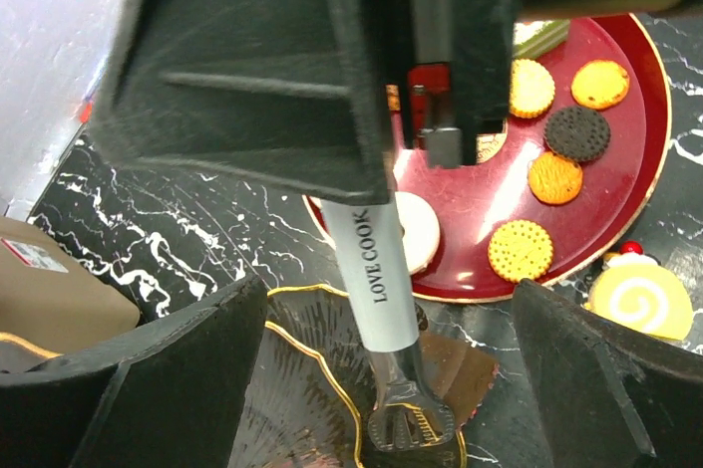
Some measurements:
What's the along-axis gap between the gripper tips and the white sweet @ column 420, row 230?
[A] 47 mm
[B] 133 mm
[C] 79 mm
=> [B]
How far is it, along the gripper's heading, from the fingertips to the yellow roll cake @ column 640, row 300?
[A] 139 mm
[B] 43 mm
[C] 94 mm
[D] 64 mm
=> [D]
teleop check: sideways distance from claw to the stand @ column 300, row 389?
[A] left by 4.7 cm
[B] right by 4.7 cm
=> [A]
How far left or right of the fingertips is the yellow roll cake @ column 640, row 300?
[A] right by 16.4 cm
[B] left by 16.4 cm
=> [A]
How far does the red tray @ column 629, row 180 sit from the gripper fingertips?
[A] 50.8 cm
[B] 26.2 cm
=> [B]
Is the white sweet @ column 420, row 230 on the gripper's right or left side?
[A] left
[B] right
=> [B]
